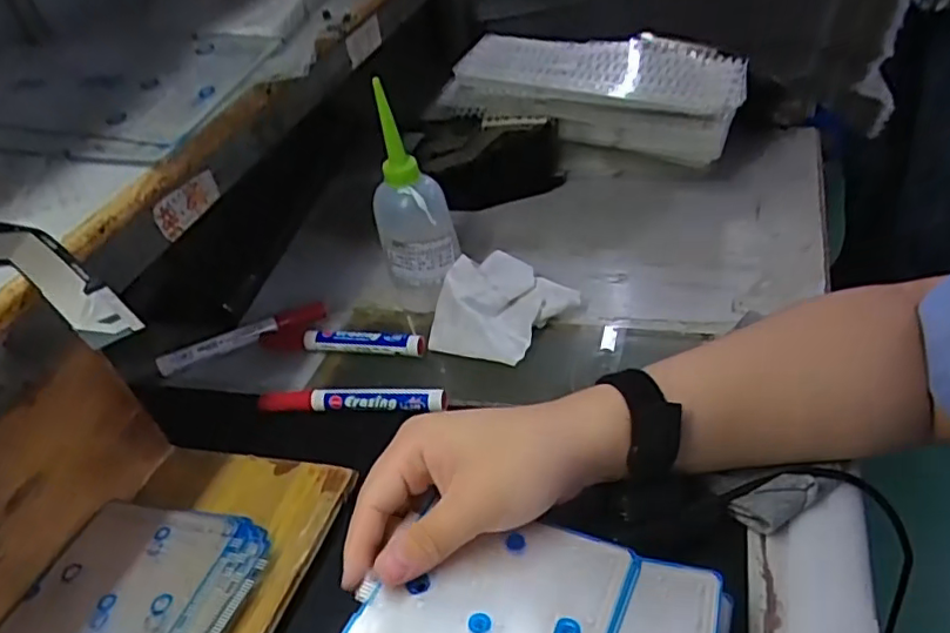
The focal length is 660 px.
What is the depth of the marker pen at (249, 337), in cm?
55.4
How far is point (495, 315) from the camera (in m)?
0.516
